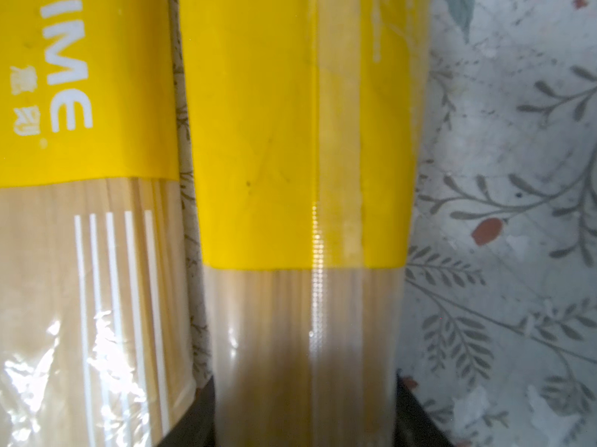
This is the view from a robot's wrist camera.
Operator: distance from the surface at (563, 42) to the surface at (487, 62) in inches? Return JSON.
Robot: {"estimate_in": 0.9}
Operator: Along the viewing direction, how far away is the surface at (487, 62) in inches? Return JSON.
Robot: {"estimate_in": 3.3}
Operator: In this picture, how far from the camera is the surface at (124, 362) in inches? Return JSON.
Robot: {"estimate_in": 3.3}
Operator: Along the viewing direction, how far away is the surface at (85, 140) in inches? Return JSON.
Robot: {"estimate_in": 3.3}
